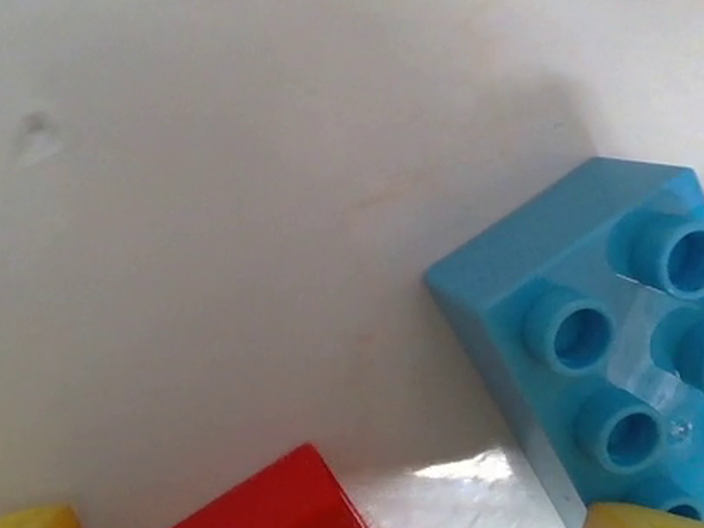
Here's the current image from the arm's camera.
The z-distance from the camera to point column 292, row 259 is 0.092 meters.
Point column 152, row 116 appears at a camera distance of 0.083 meters.
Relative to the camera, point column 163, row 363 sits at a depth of 0.090 meters.
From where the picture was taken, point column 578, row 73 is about 0.097 meters away.
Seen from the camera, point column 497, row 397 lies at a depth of 0.099 meters.
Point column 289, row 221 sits 0.090 meters from the camera.
